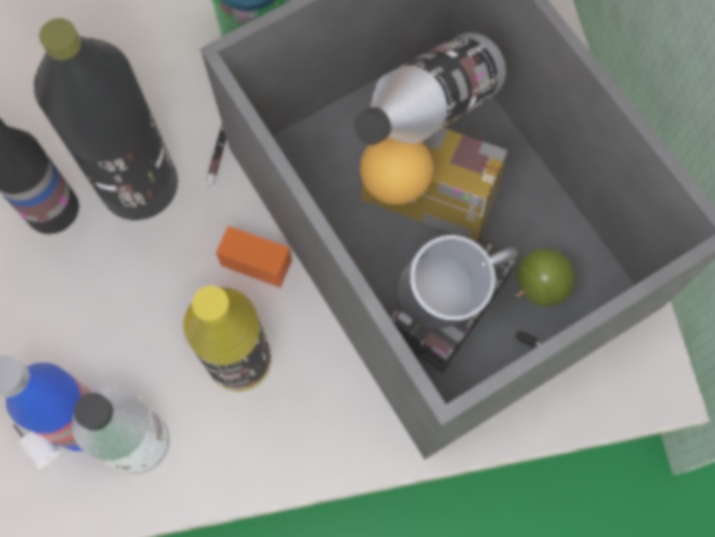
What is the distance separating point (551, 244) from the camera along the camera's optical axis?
1.049m

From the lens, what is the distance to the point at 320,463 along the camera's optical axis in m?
0.982

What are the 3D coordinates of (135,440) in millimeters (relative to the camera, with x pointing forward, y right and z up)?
(863, -194, -150)

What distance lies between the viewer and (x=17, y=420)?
850mm

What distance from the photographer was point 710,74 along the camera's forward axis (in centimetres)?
124.2

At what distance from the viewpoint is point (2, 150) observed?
0.892 meters

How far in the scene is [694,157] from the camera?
1343 millimetres

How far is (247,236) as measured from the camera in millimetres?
1009

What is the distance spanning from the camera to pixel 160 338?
1022 mm

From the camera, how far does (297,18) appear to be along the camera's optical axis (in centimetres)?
90.5

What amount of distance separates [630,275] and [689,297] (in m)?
0.478

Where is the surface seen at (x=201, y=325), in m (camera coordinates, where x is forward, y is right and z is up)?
(0.835, -0.133, -0.048)

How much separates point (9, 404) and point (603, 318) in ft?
1.654

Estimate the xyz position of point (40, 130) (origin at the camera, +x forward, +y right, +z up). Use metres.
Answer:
(1.096, -0.359, 0.156)
